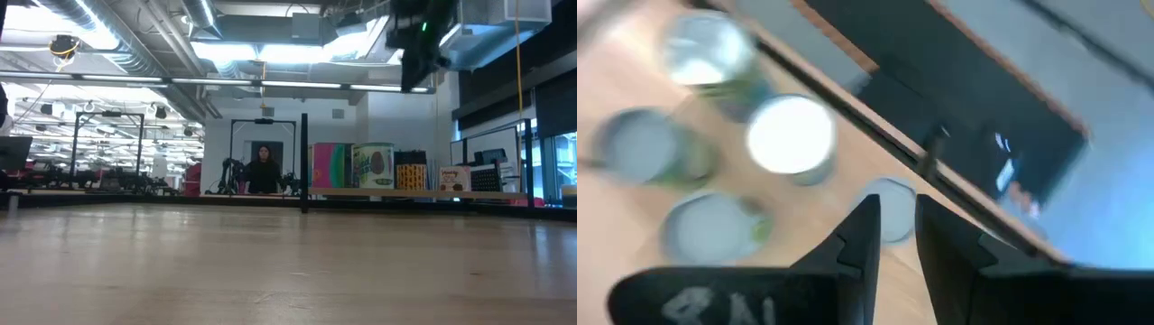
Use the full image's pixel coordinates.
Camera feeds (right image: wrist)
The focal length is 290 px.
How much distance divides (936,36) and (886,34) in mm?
233

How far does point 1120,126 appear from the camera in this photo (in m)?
1.344

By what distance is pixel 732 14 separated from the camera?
0.380m

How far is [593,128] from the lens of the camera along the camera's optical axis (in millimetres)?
357

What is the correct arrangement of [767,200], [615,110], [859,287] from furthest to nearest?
[615,110] > [767,200] > [859,287]

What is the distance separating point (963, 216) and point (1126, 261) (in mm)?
1411

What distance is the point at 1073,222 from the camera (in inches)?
49.42

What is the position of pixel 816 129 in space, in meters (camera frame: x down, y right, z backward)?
(-0.025, -0.039, -0.234)

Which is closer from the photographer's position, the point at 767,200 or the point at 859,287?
the point at 859,287

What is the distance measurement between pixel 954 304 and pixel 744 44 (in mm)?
248

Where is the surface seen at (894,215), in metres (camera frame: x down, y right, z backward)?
(0.050, 0.027, -0.270)

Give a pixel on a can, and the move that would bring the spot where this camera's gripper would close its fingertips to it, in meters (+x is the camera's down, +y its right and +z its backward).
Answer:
(888, 222), offset (0.037, 0.011, -0.160)

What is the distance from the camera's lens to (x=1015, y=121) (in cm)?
128.7

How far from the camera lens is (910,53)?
131.2 centimetres

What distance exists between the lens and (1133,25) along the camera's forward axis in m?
1.438

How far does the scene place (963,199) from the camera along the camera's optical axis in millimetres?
351

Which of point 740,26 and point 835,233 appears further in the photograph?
point 740,26

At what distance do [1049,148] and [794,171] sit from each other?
135.9cm
